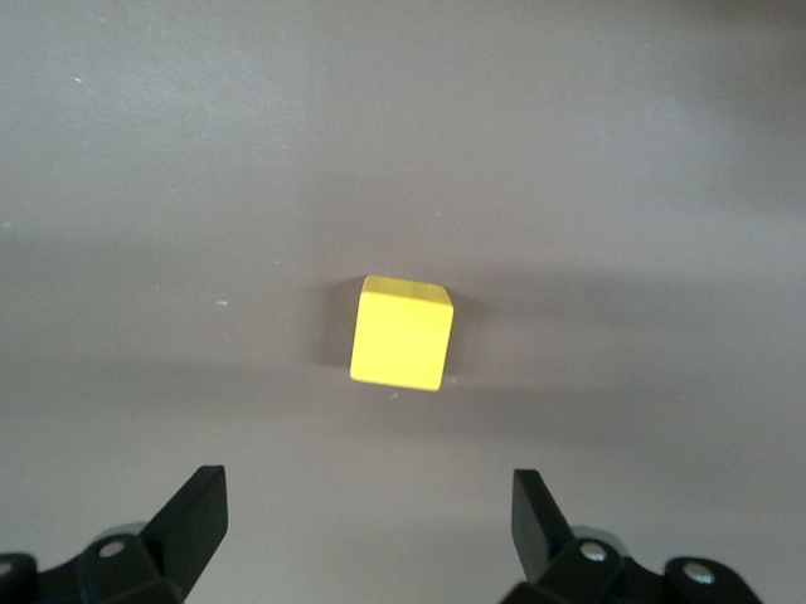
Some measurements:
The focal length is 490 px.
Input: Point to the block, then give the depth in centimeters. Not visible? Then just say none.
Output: x=401, y=334, 25.6cm
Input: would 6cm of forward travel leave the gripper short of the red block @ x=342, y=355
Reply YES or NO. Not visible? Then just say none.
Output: none
